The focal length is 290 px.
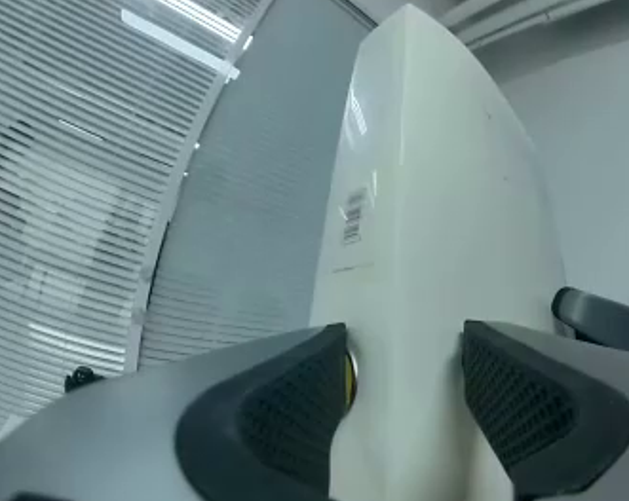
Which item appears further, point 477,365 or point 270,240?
point 270,240

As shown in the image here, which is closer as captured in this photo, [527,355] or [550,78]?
[527,355]

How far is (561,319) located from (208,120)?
91.6cm

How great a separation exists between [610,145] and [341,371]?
1.510 m

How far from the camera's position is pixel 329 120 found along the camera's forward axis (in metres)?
0.984

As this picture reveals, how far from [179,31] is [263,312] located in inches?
34.70

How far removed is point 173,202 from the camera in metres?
0.781

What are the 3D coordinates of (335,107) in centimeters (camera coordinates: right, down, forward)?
(5.6, -52.8, 99.0)

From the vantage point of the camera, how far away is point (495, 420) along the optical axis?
76 millimetres

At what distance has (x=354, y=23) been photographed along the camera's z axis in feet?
3.314

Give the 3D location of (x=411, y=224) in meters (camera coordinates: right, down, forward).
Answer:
(0.036, -0.009, 0.103)

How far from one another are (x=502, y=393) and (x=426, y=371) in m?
0.031

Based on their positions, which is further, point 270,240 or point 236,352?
point 270,240

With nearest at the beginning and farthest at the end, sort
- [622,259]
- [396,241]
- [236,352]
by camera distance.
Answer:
[236,352]
[396,241]
[622,259]

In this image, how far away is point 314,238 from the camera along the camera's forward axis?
0.976 meters

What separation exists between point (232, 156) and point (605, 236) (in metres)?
1.424

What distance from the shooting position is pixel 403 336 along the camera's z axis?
0.098 m

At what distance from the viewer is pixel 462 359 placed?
0.336 ft

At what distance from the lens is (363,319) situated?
4.20 inches

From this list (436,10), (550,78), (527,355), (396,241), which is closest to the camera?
(527,355)

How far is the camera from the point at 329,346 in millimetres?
94

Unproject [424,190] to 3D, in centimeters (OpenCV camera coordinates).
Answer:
(4.3, -2.3, 10.7)

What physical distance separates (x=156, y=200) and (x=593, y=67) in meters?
2.000
